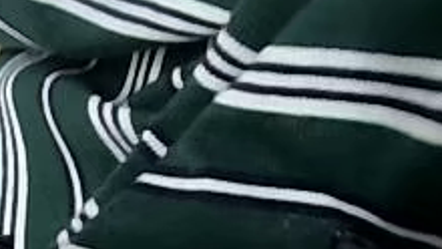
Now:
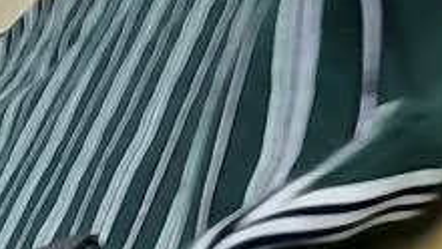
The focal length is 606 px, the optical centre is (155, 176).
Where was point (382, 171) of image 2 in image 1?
moved
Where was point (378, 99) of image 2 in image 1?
moved
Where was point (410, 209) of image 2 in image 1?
moved
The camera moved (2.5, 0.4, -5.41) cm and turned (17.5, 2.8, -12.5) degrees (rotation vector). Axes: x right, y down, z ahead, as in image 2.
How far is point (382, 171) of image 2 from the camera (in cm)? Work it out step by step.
Same point in image 1: it moved, so can't triangulate
Estimated depth ~ 9.1 cm
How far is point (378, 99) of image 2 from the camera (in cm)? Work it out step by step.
Same point in image 1: it moved, so can't triangulate
Estimated depth ~ 10.5 cm
